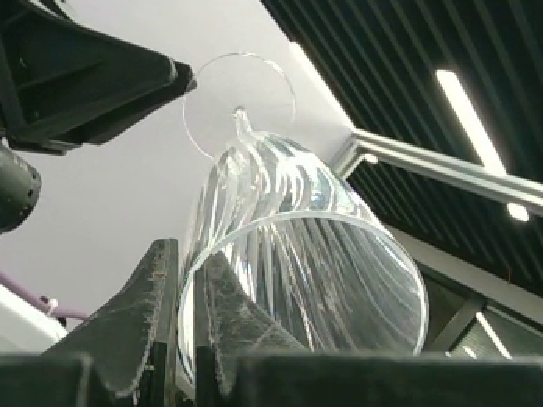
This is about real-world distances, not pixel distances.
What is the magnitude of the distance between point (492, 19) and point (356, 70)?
1162mm

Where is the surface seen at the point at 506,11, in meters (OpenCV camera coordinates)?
(0.876, -0.724, 2.398)

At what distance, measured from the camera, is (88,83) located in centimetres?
29.4

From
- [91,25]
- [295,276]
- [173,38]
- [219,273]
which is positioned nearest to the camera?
[219,273]

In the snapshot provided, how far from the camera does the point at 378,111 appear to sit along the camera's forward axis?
372.8 centimetres

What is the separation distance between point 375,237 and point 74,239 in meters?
0.776

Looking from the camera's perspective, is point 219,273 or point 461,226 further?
point 461,226

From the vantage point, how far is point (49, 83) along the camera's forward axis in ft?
0.963

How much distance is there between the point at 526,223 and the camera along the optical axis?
12.062ft

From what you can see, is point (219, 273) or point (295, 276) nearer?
point (219, 273)

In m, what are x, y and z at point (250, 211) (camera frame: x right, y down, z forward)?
(-0.005, 0.002, 0.152)

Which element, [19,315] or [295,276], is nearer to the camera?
[295,276]

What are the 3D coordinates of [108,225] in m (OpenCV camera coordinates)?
(-0.242, 0.033, 0.887)

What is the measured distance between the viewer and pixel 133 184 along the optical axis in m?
0.888

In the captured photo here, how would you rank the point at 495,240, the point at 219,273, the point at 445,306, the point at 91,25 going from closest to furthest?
the point at 219,273 < the point at 91,25 < the point at 495,240 < the point at 445,306

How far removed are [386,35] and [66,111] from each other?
288.1cm

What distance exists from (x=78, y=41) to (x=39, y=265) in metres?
0.623

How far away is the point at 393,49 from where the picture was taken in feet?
10.036

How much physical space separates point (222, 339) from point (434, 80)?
3109mm

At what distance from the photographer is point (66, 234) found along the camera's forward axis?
854 millimetres

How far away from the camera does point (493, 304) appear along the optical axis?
4548 mm

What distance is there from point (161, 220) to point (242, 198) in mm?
790

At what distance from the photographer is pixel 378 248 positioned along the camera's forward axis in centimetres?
15.1
